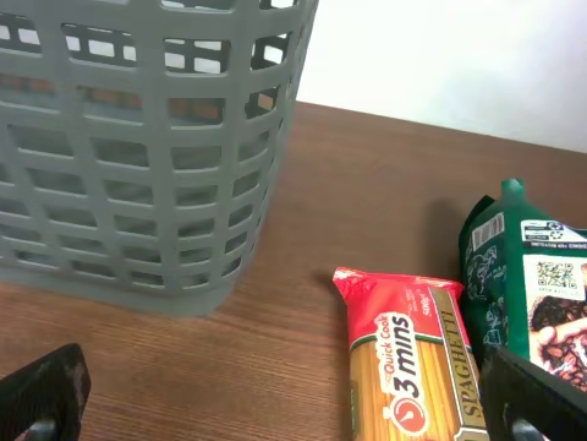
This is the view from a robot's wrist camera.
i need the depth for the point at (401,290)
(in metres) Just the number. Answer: 0.271
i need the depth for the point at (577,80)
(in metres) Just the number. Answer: 0.538
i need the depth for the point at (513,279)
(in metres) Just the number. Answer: 0.258
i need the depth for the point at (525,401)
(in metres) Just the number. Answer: 0.079
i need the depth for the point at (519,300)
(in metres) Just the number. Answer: 0.245
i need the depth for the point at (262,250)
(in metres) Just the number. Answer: 0.341
